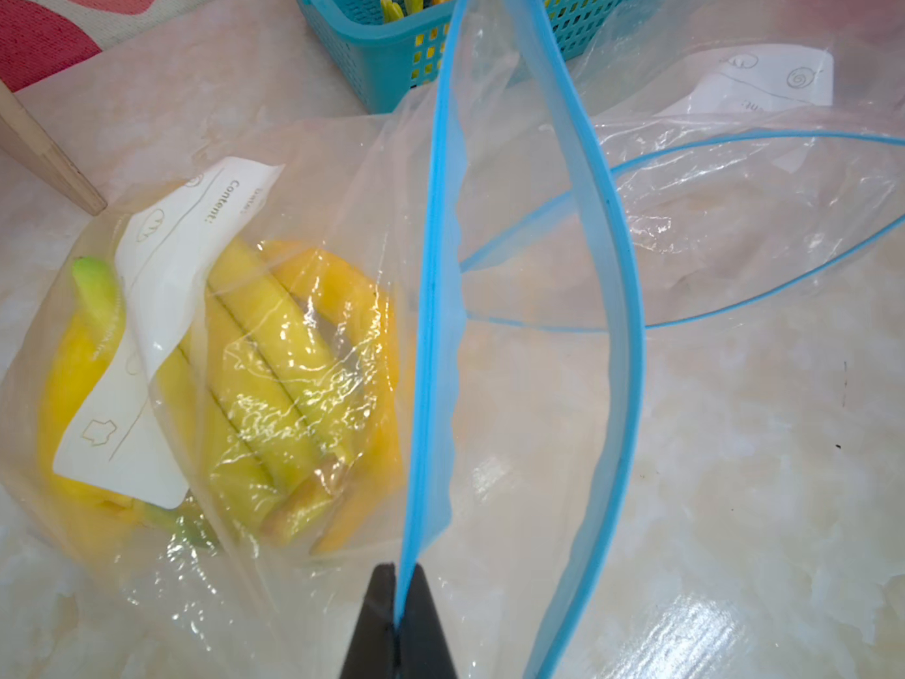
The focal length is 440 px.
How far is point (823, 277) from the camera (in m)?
0.298
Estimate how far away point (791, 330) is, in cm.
28.4
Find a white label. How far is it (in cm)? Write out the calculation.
Location: (113, 453)
Endpoints: (115, 492), (212, 167)
Size in the image = √((212 - 115)² + (492 - 167)²) = 339 px
True size ≈ 14.3 cm
Depth = focal length · true size / size in the image = 440 · 14.3 / 339 = 18.6 cm
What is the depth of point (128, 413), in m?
0.182
